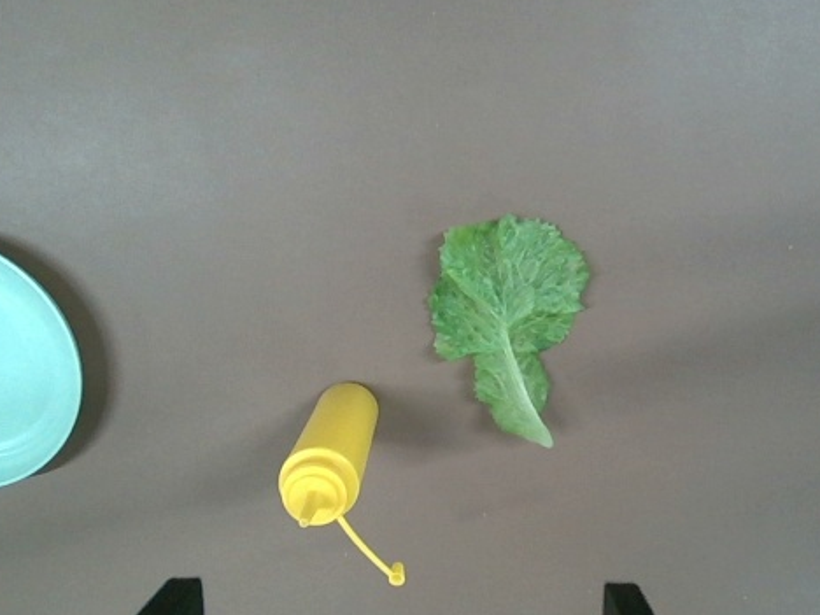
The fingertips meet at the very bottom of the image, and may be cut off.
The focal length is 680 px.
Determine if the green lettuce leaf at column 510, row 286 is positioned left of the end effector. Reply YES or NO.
NO.
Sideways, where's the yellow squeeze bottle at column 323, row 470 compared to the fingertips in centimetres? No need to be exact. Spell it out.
Left by six centimetres.
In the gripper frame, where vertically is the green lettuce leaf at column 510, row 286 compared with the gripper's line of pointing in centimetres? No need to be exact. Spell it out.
Up by seven centimetres.
